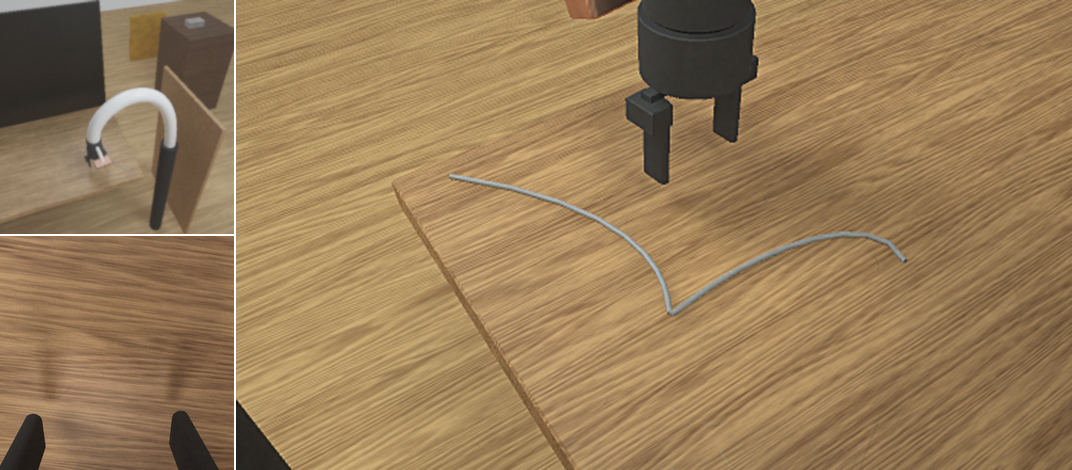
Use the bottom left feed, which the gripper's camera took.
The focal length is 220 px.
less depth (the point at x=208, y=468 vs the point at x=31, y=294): the point at x=208, y=468
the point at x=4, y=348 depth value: 5 inches
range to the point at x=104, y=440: 6 inches
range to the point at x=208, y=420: 5 inches
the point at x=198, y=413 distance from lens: 5 inches
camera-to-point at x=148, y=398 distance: 5 inches
